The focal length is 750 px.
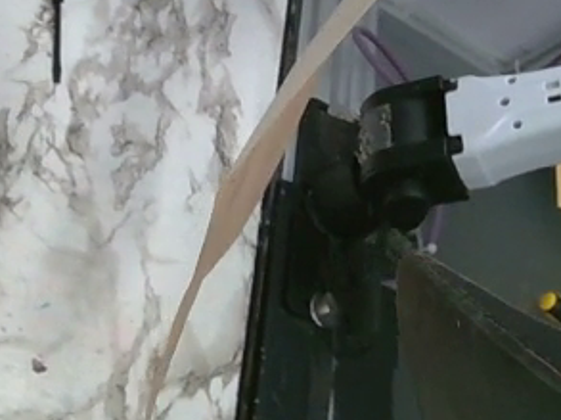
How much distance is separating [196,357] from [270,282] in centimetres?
8.9

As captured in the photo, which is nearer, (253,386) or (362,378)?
(253,386)

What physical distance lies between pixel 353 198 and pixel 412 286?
0.426 metres

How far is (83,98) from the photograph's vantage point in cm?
52.6

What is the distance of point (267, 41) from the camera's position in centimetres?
66.6

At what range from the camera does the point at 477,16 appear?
2.738ft

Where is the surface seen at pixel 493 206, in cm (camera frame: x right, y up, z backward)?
(20.8, 0.5, -76.4)

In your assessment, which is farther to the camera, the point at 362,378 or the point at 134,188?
the point at 362,378

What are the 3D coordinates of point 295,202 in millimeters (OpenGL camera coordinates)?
(11, 7, -605)

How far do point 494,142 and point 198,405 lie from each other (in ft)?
0.836

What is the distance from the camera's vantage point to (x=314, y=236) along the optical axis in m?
0.602

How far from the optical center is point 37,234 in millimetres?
469

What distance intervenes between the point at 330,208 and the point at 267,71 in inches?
5.71

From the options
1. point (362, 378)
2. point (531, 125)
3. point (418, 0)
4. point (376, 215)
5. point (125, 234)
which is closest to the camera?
point (531, 125)

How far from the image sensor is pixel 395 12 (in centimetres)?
79.3

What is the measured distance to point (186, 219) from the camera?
0.545 metres

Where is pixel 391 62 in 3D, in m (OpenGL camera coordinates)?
(0.108, 0.145, -0.745)

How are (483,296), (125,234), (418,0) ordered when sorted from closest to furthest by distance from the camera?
(483,296) → (125,234) → (418,0)

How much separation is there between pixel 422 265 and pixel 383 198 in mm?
391

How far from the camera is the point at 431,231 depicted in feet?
2.281

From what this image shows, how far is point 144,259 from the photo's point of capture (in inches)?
20.11

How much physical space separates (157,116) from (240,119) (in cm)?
7.9
